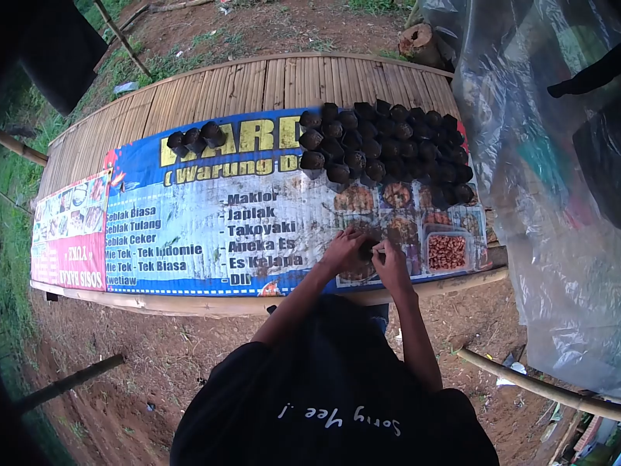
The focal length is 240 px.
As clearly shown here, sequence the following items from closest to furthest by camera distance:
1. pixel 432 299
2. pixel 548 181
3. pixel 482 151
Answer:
pixel 548 181 < pixel 482 151 < pixel 432 299

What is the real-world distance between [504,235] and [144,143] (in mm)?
1596

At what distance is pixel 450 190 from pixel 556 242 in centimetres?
63.4

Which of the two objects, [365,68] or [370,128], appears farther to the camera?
[365,68]

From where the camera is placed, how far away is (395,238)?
646 millimetres

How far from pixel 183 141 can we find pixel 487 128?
3.757ft

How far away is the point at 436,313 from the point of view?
1386 mm

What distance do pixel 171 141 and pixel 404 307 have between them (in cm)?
79.4

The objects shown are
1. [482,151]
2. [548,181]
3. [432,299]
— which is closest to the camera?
[548,181]

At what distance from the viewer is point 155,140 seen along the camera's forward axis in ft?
2.26

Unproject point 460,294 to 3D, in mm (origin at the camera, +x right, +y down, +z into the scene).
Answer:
(1050, 444, 1403)

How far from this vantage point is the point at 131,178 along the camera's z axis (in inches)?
26.30

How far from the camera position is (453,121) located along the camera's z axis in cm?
61.5

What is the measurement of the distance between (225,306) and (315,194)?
15.95 inches

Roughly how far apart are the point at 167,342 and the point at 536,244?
7.463 feet

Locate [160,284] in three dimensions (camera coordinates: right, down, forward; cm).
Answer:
(-48.0, 15.7, 63.2)

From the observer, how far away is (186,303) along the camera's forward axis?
0.62m

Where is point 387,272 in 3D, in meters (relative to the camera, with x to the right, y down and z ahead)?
(0.162, 0.085, 0.483)

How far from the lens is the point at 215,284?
0.63 meters

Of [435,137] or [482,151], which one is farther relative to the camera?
[482,151]

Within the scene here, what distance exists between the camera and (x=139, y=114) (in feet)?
2.33

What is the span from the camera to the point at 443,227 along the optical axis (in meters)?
0.65

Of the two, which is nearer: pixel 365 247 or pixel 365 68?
pixel 365 247
